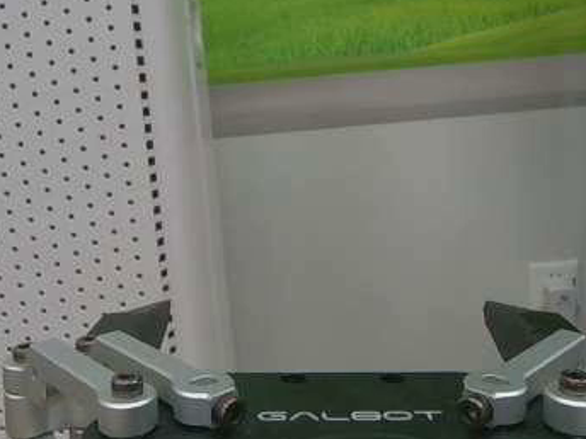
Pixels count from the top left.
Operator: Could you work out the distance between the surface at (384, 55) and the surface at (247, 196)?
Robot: 12.4 inches.
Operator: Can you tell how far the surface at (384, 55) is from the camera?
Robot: 41.3 inches.
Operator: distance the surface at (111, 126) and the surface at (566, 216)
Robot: 32.7 inches.
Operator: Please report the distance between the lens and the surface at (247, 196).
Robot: 43.3 inches.
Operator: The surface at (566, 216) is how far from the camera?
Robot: 44.0 inches.
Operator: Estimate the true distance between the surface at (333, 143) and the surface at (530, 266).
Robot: 15.5 inches.
